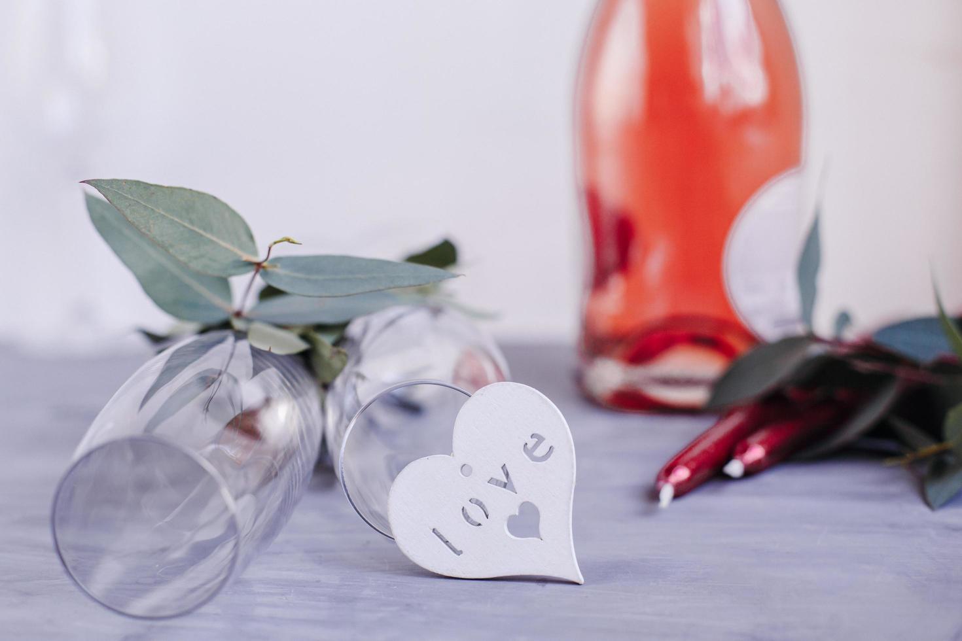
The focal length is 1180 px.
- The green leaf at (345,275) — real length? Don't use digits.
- seven centimetres
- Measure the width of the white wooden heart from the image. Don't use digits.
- seven centimetres
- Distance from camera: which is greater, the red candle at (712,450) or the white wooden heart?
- the red candle
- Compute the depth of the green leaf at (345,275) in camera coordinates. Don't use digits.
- forty-two centimetres
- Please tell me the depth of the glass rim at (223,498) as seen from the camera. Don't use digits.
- thirty-four centimetres
